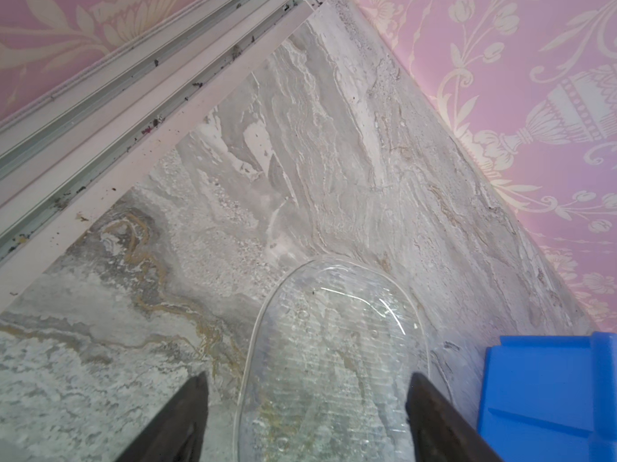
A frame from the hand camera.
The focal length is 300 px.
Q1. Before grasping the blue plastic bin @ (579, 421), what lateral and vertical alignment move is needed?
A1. 187 millimeters to the right / 122 millimeters down.

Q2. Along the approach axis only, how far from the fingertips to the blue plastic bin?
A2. 63 millimeters.

